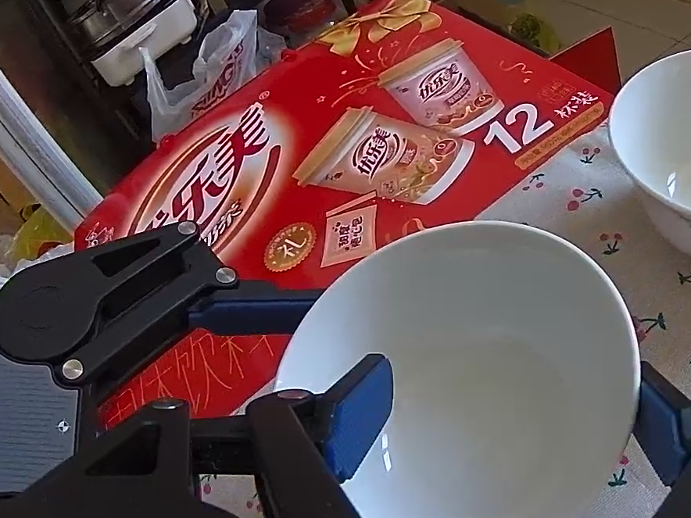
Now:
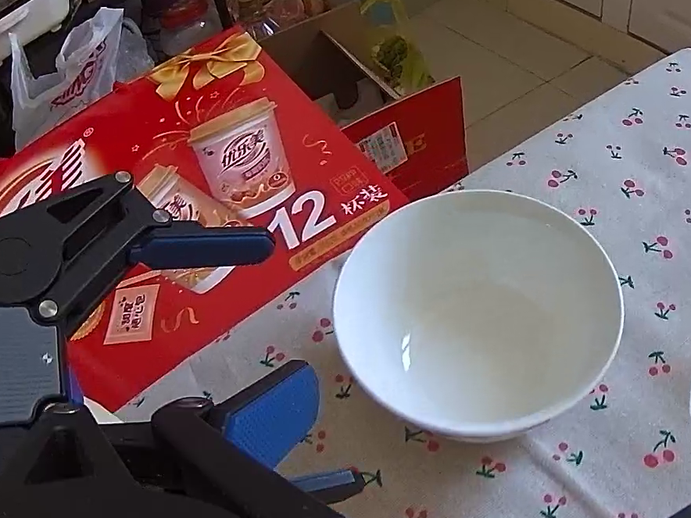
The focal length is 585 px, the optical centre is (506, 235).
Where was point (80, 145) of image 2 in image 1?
[257, 107]
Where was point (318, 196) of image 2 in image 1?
[529, 107]
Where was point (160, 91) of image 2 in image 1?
[335, 49]
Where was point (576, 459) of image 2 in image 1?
out of view
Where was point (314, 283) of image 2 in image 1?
[555, 165]
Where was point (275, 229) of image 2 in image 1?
[492, 140]
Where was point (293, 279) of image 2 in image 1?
[528, 170]
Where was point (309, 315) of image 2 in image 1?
[560, 189]
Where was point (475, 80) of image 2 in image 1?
hidden
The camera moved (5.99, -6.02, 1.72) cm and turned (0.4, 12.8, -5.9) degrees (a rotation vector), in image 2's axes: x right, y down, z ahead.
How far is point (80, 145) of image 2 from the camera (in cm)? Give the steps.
Match in image 1: (257, 107)
Lens distortion: too large to triangulate
Depth by eye ≈ 40.5 cm
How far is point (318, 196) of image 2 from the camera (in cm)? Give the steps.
Match in image 1: (529, 107)
Lens distortion: too large to triangulate
Depth by eye ≈ 36.5 cm
